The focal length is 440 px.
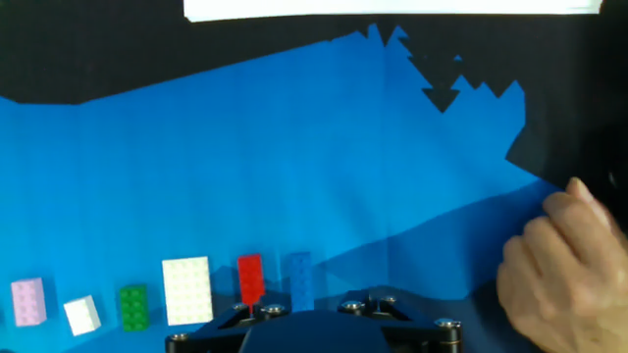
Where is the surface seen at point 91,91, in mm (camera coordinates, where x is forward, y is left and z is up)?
(318, 162, 65)

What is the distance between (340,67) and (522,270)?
0.609 ft

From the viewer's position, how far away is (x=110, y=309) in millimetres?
328

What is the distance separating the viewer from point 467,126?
32.1 cm

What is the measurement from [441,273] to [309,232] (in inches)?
4.01

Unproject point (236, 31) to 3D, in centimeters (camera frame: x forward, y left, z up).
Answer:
(31.5, 5.8, 10.7)

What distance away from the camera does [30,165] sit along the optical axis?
0.32m

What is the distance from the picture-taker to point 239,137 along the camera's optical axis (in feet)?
1.05

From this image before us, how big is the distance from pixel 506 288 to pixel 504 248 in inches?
1.08

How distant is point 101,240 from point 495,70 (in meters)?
0.31

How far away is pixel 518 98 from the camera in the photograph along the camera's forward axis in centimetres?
32.0

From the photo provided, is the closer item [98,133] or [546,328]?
[546,328]

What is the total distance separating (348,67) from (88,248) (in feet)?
0.76

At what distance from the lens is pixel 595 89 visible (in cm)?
32.0

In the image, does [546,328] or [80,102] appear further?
[80,102]

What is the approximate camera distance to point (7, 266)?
32.5 centimetres

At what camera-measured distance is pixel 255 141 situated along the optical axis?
0.32 meters

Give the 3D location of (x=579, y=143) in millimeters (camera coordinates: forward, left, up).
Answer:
(323, -190, 28)

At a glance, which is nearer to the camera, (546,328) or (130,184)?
(546,328)

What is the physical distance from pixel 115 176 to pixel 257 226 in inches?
4.27

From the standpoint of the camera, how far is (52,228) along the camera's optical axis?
32.4 cm
